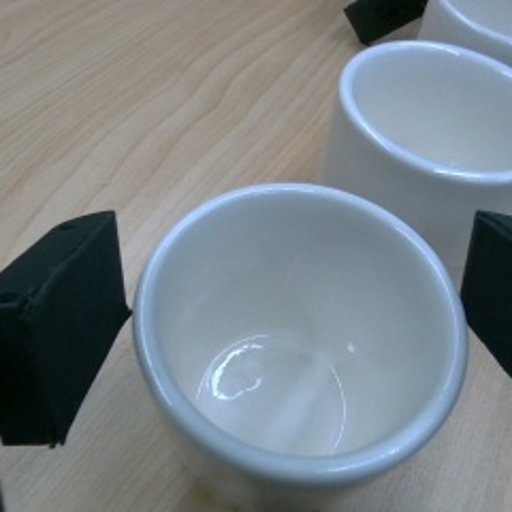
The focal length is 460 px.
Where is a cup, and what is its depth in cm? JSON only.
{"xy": [299, 342], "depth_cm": 13.9}
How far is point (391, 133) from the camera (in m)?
0.16
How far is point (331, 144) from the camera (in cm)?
13.6
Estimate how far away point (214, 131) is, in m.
0.22
